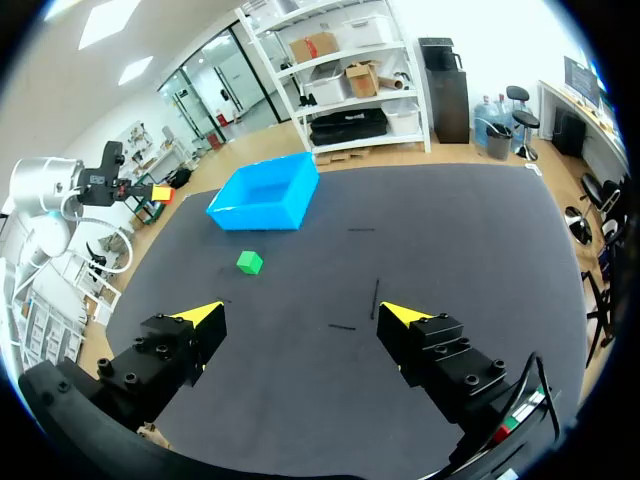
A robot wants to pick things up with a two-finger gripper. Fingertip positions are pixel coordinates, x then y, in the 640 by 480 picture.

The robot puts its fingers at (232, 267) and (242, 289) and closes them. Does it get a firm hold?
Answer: No

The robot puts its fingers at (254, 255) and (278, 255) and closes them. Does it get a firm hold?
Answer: No

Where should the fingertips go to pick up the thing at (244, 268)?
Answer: [[243, 280], [261, 251]]

